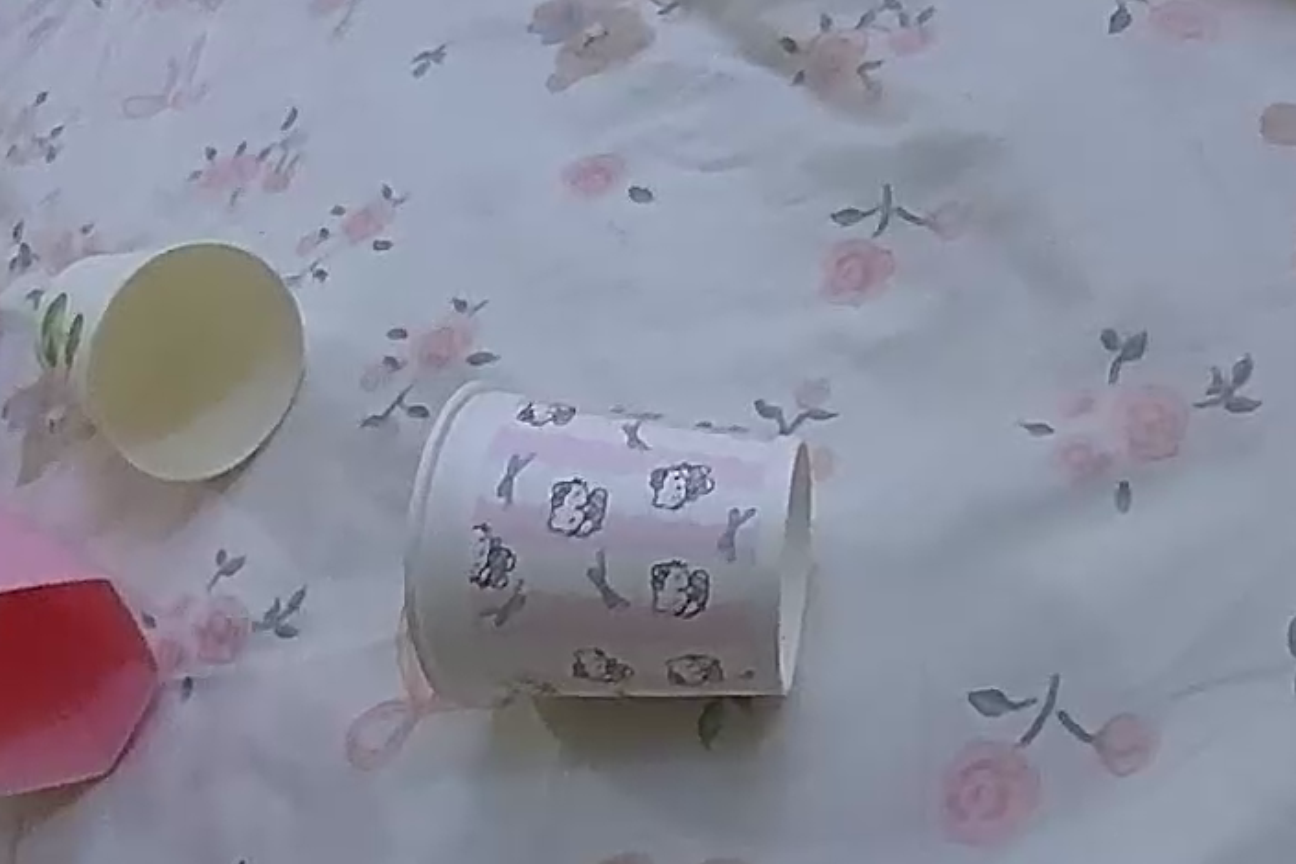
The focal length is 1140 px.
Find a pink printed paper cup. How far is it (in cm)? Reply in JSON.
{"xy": [614, 568], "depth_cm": 21.0}
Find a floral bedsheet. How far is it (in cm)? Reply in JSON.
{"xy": [1037, 256], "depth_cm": 26.1}
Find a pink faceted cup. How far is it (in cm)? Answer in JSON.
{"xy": [35, 670], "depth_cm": 27.1}
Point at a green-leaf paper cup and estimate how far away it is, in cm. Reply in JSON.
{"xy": [182, 357], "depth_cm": 30.5}
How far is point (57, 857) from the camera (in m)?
0.29
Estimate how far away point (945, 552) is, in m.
0.24
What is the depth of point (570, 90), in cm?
36.1
